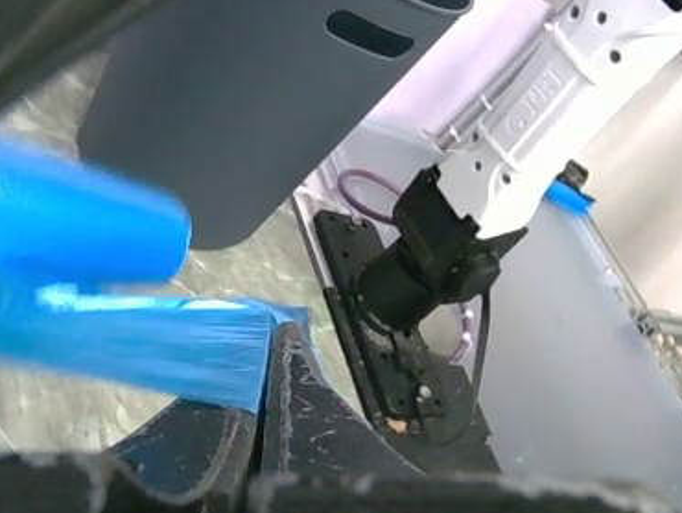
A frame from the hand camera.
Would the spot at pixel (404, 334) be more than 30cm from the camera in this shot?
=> Yes
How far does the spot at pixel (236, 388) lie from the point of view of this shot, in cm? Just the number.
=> 10.3
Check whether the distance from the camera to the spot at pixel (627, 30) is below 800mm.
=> Yes
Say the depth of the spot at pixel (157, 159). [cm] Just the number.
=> 47.0
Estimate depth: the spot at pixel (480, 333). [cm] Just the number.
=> 65.8
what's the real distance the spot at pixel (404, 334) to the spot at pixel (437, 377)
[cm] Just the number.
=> 4.3
